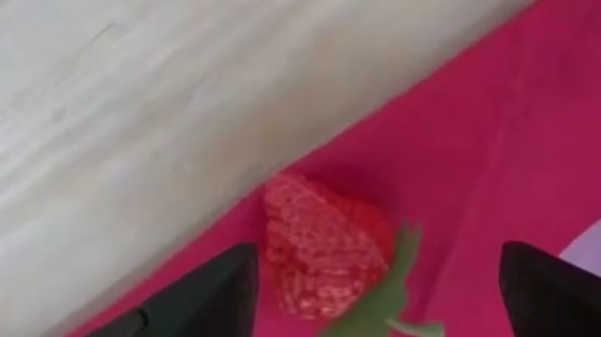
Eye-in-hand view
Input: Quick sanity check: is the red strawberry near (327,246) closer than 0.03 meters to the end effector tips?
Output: Yes
